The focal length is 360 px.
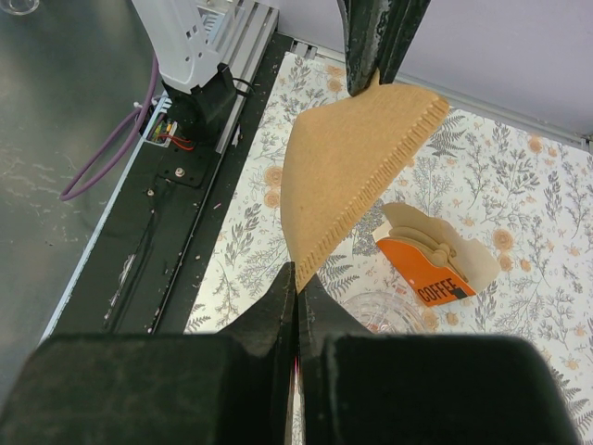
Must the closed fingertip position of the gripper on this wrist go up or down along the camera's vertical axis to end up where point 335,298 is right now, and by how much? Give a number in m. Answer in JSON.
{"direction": "down", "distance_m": 0.089}

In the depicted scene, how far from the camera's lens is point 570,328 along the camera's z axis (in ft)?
1.940

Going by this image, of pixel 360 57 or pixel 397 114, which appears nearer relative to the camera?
pixel 397 114

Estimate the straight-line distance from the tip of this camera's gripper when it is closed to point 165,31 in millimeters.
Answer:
360

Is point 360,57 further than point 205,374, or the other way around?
point 360,57

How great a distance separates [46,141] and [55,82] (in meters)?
0.108

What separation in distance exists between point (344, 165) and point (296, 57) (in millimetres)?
649

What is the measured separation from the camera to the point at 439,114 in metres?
0.086

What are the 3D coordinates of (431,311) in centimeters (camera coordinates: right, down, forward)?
(20.5, 13.3, 56.4)

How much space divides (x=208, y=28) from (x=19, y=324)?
57.1cm

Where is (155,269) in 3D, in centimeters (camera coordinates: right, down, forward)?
(-20.9, 6.2, 52.2)

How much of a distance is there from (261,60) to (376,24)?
62.4 centimetres

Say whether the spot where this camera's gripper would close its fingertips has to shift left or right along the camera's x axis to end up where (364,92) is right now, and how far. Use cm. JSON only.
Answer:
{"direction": "right", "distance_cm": 2.4}

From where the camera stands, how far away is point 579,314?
60.1cm

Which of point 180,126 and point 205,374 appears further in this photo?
point 180,126

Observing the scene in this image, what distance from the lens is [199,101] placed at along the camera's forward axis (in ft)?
1.516

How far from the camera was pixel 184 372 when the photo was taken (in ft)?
0.103

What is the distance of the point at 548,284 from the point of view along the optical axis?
0.611 meters

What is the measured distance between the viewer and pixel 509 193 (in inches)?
25.86

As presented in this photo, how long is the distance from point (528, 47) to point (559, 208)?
29.4 cm

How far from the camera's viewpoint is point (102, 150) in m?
0.562

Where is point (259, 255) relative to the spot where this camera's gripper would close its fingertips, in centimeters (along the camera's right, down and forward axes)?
(-5.9, 2.4, 40.3)

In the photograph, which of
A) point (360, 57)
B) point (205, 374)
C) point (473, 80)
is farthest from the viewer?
point (473, 80)

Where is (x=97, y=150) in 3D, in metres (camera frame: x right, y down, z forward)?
(-0.314, -0.118, 0.559)

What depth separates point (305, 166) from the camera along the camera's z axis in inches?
5.33

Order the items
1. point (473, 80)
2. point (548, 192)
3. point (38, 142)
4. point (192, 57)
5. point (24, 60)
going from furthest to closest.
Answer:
point (473, 80) → point (548, 192) → point (24, 60) → point (38, 142) → point (192, 57)

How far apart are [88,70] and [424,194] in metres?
0.608
